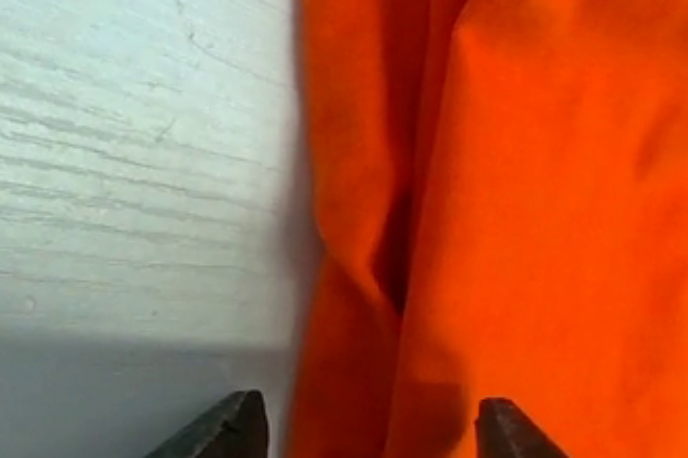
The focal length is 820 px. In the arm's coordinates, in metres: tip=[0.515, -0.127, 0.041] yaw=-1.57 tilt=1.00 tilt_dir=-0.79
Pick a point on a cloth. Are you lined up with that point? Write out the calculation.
Cloth: at (617, 90)
Spot straight below the gripper: (345, 408)
Offset right in the image ≈ 0.058 m
Offset up in the image ≈ 0.058 m
Image right, in the arm's axes = (cos(yaw), sin(yaw)) = (cos(-1.57), sin(-1.57)) = (0.001, -1.000)
Image up, in the arm's axes = (-sin(yaw), cos(yaw)) = (1.000, 0.001)
Move = offset right × image right + offset up × image up = 0.058 × (0.001, -1.000) + 0.058 × (1.000, 0.001) = (0.058, -0.058) m
Target = tip + move = (0.515, -0.127) + (0.058, -0.058) = (0.573, -0.185) m
Distance to move = √(0.058² + (-0.058)²) = 0.082 m
Lined up (within 0.02 m)? 0.082 ≥ 0.02, so no
